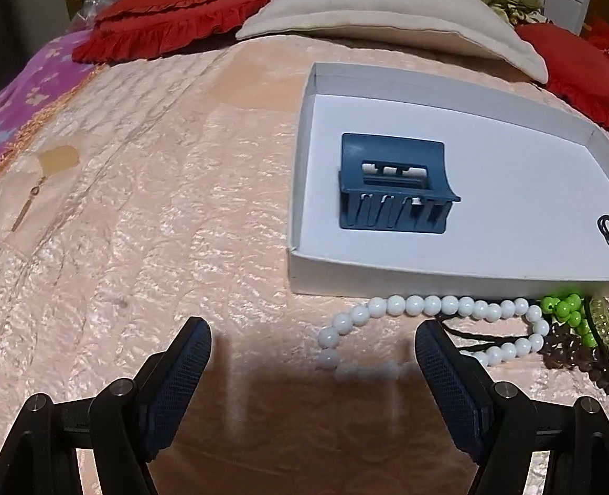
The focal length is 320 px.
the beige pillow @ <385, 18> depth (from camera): 33 centimetres
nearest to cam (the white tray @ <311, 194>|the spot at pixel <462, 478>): the spot at pixel <462, 478>
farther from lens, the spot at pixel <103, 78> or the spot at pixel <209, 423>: the spot at pixel <103, 78>
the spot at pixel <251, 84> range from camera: 28 centimetres
